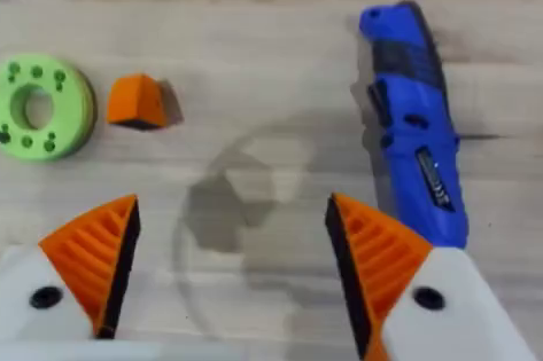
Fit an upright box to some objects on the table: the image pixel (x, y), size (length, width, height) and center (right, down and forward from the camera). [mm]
1. orange plastic block: [136, 101], [37, 26, 86], [-94, -55, 302] mm
2. blue cordless screwdriver: [408, 94], [177, 50, 45], [103, -40, 328] mm

